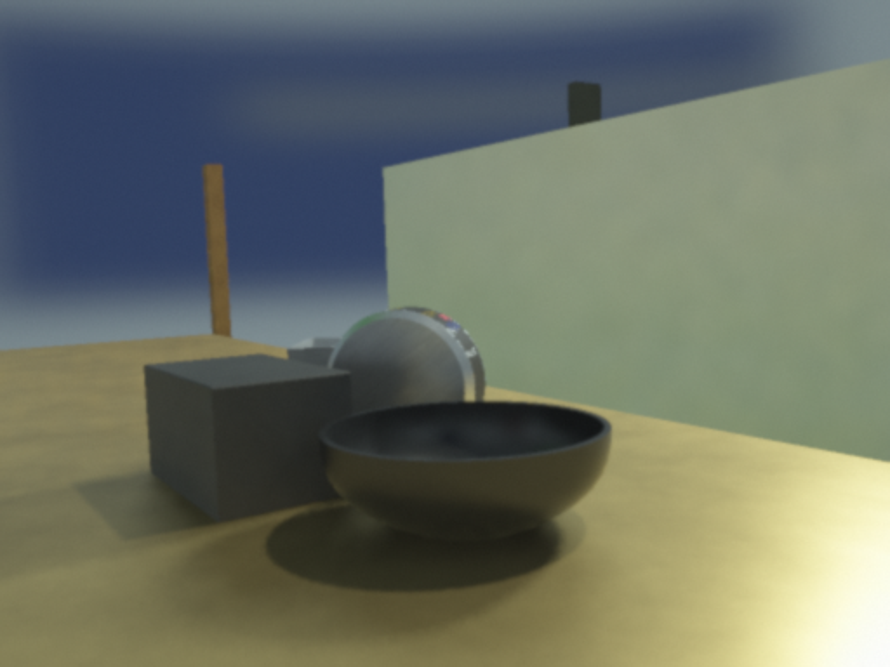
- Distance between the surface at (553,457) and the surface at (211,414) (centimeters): 15.2
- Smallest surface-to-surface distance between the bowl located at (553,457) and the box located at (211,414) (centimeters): 0.6
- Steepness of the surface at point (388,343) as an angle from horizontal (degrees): 90
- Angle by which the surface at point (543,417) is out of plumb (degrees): 5
